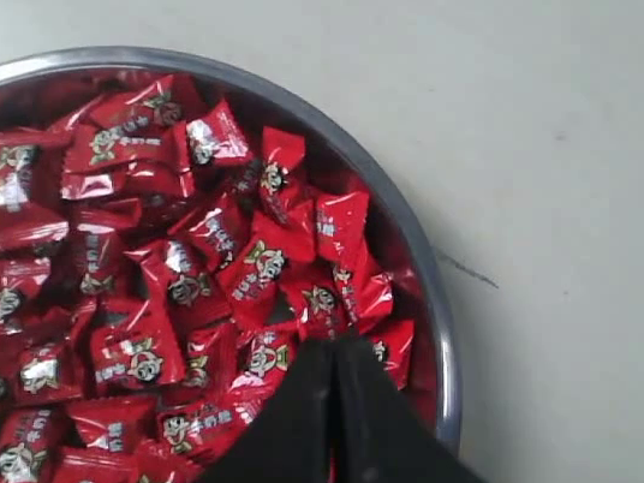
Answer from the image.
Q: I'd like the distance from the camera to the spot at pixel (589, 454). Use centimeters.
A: 23.6
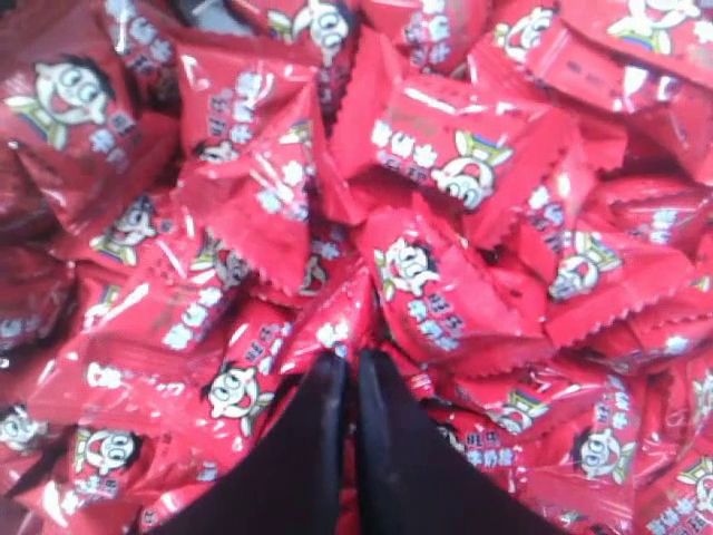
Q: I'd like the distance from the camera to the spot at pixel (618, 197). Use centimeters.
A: 11.6
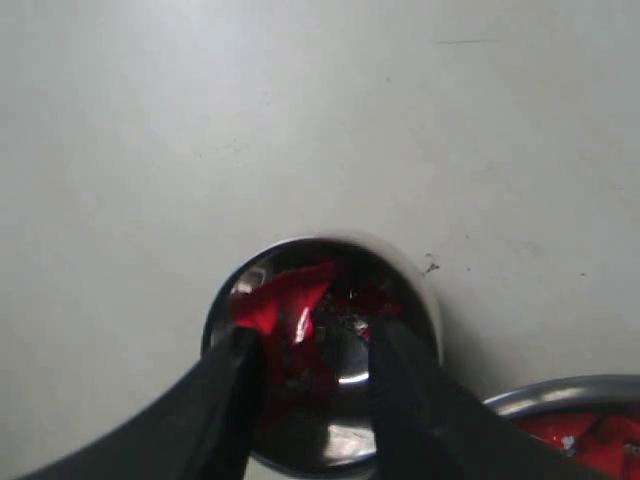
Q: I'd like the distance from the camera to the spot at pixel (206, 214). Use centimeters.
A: 23.1
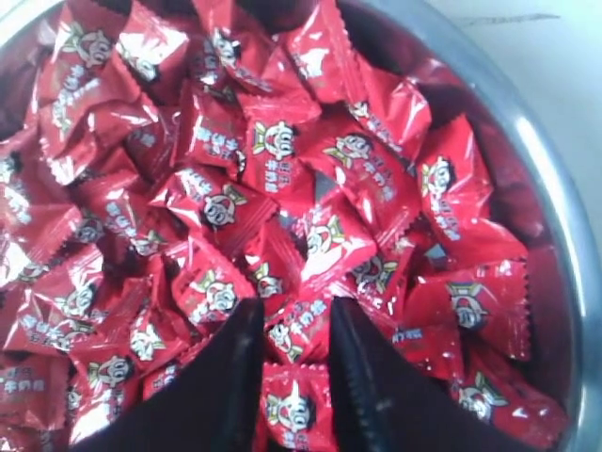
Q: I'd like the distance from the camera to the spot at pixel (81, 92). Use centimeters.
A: 14.8
